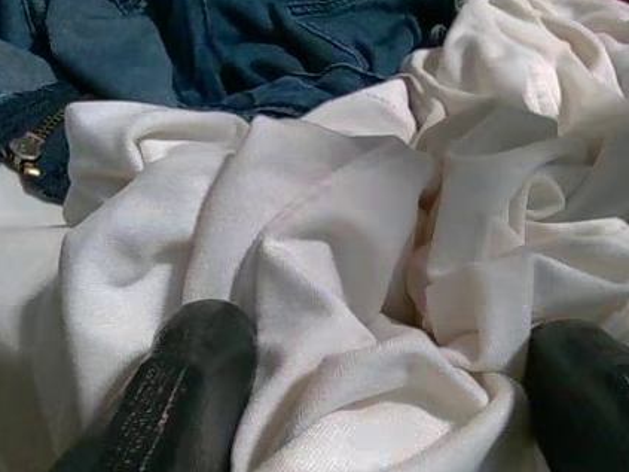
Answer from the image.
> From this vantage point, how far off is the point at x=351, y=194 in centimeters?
approx. 11.8 centimetres
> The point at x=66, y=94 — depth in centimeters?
approx. 21.5 centimetres
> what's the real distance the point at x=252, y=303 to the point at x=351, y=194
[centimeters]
approx. 3.0 centimetres
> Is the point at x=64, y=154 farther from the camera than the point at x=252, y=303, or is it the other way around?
the point at x=64, y=154
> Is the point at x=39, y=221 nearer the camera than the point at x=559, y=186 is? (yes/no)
no
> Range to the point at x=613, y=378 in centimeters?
approx. 7.1 centimetres
